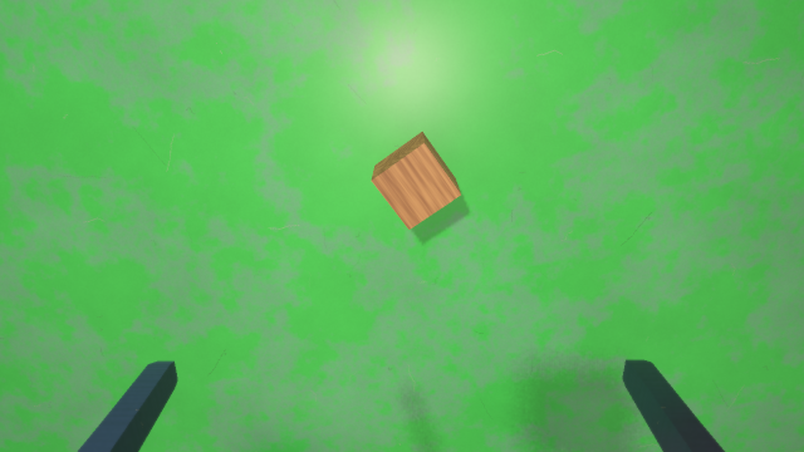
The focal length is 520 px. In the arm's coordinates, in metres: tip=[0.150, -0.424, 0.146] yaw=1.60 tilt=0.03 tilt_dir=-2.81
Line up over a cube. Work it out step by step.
Cube: pixel (415, 181)
Going straight down, the gripper lands at: (403, 166)
Offset right in the image ≈ 0.006 m
Offset up in the image ≈ -0.007 m
Image right, in the arm's axes = (cos(yaw), sin(yaw)) = (cos(1.60), sin(1.60)) = (-0.029, 1.000)
Image up, in the arm's axes = (-sin(yaw), cos(yaw)) = (-1.000, -0.029)
Move = offset right · image right + offset up · image up = 0.006 · (-0.029, 1.000) + (-0.007) · (-1.000, -0.029) = (0.007, 0.006) m
New position = tip + move = (0.150, -0.424) + (0.007, 0.006) = (0.157, -0.418) m
Length of the move = √(0.007² + 0.006²) = 0.009 m
Lined up before moving (within 0.02 m)? 0.009 < 0.02, so yes
